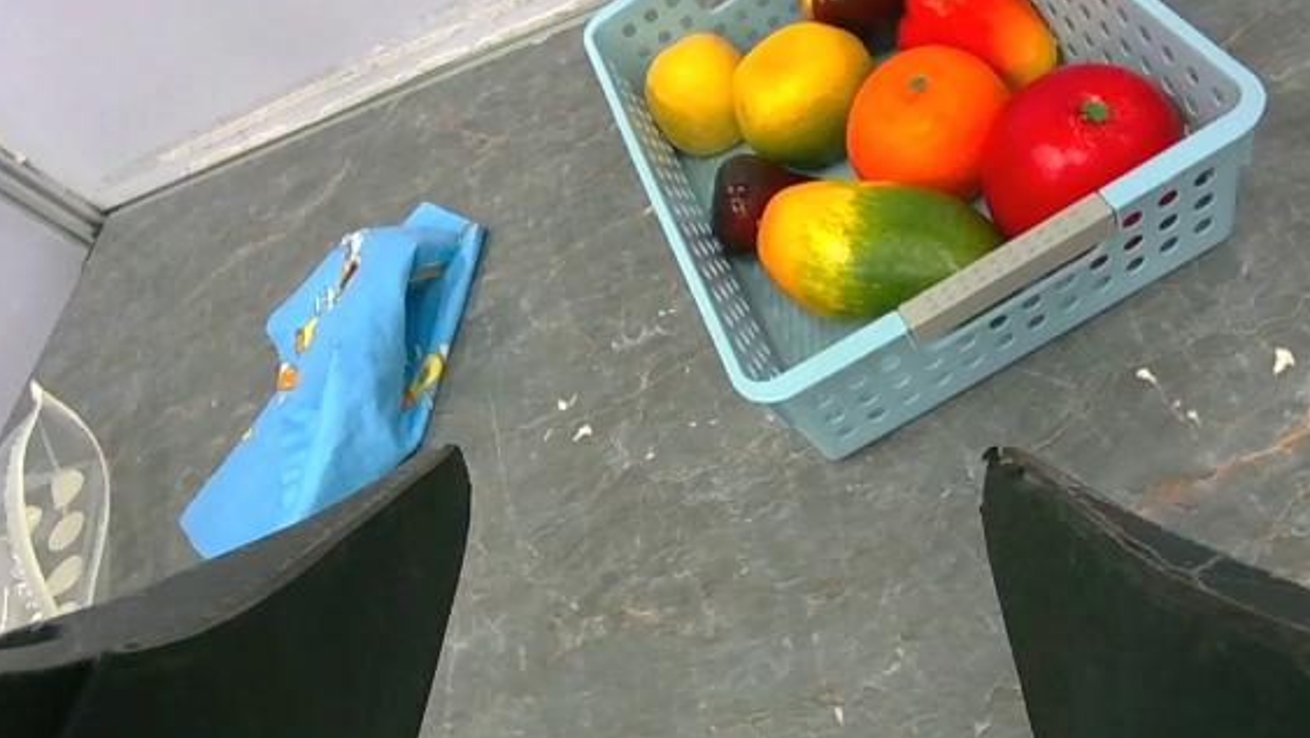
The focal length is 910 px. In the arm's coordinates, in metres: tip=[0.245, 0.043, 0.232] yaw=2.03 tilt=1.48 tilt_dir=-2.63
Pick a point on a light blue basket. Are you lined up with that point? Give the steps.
Light blue basket: pixel (843, 382)
Spot straight below the gripper: (1005, 716)
Error right in the picture ≈ -0.030 m
Error up in the picture ≈ 0.109 m
Picture right, in the arm's axes = (cos(yaw), sin(yaw)) = (cos(2.03), sin(2.03)) = (-0.443, 0.896)
Picture up, in the arm's axes = (-sin(yaw), cos(yaw)) = (-0.896, -0.443)
Move = error right * picture right + error up * picture up = -0.030 * (-0.443, 0.896) + 0.109 * (-0.896, -0.443) = (-0.084, -0.075) m
Target = tip + move = (0.245, 0.043) + (-0.084, -0.075) = (0.161, -0.032) m
Distance to move = sqrt((-0.084)^2 + (-0.075)^2) = 0.113 m
Lined up (within 0.02 m)? 0.113 >= 0.02, so no
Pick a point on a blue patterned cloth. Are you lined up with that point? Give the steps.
Blue patterned cloth: pixel (364, 336)
Spot straight below the gripper: (1005, 716)
Error right in the picture ≈ -0.305 m
Error up in the picture ≈ 0.216 m
Picture right, in the arm's axes = (cos(yaw), sin(yaw)) = (cos(2.03), sin(2.03)) = (-0.443, 0.896)
Picture up, in the arm's axes = (-sin(yaw), cos(yaw)) = (-0.896, -0.443)
Move = error right * picture right + error up * picture up = -0.305 * (-0.443, 0.896) + 0.216 * (-0.896, -0.443) = (-0.058, -0.369) m
Target = tip + move = (0.245, 0.043) + (-0.058, -0.369) = (0.187, -0.326) m
Distance to move = sqrt((-0.058)^2 + (-0.369)^2) = 0.374 m
Lined up (within 0.02 m)? 0.374 >= 0.02, so no
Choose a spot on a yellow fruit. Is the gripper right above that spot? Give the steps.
Yellow fruit: pixel (796, 80)
Spot straight below the gripper: (1005, 716)
Error right in the picture ≈ -0.043 m
Error up in the picture ≈ 0.290 m
Picture right, in the arm's axes = (cos(yaw), sin(yaw)) = (cos(2.03), sin(2.03)) = (-0.443, 0.896)
Picture up, in the arm's axes = (-sin(yaw), cos(yaw)) = (-0.896, -0.443)
Move = error right * picture right + error up * picture up = -0.043 * (-0.443, 0.896) + 0.290 * (-0.896, -0.443) = (-0.241, -0.167) m
Target = tip + move = (0.245, 0.043) + (-0.241, -0.167) = (0.004, -0.124) m
Distance to move = sqrt((-0.241)^2 + (-0.167)^2) = 0.293 m
Lined up (within 0.02 m)? 0.293 >= 0.02, so no
